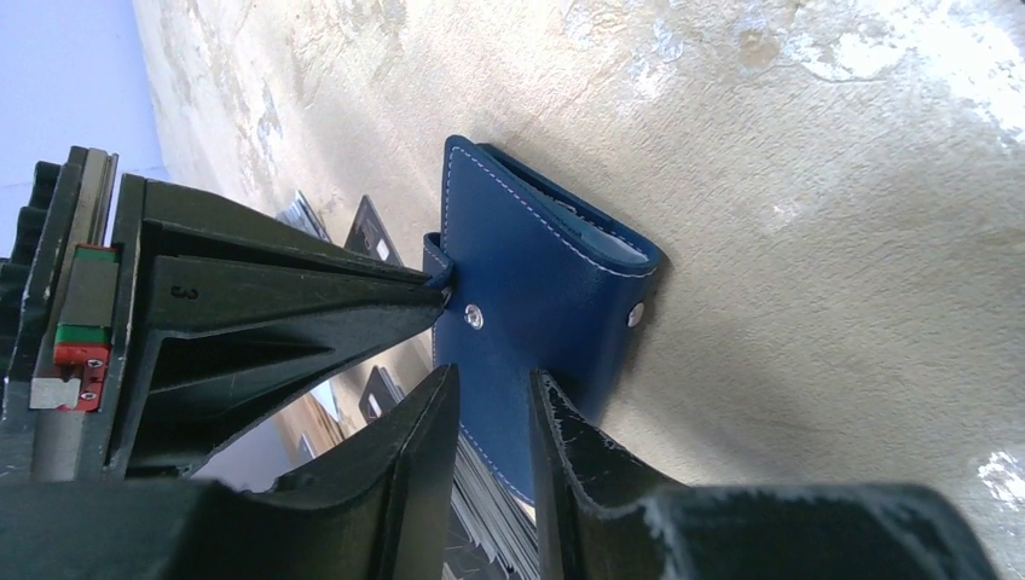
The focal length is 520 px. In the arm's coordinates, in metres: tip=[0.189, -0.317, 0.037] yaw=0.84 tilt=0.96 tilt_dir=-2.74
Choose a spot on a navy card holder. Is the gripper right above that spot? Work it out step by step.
Navy card holder: pixel (543, 266)
Where the gripper would land: (522, 365)
Error right in the image ~ 0.005 m
Error up in the image ~ 0.034 m
Image right, in the arm's axes = (cos(yaw), sin(yaw)) = (cos(0.84), sin(0.84)) = (0.667, 0.745)
Image up, in the arm's axes = (-sin(yaw), cos(yaw)) = (-0.745, 0.667)
Move = error right * image right + error up * image up = 0.005 * (0.667, 0.745) + 0.034 * (-0.745, 0.667) = (-0.022, 0.026) m
Target = tip + move = (0.189, -0.317) + (-0.022, 0.026) = (0.167, -0.291) m
Length of the move = sqrt((-0.022)**2 + 0.026**2) = 0.034 m
Lined up (within 0.02 m)? 0.034 >= 0.02, so no
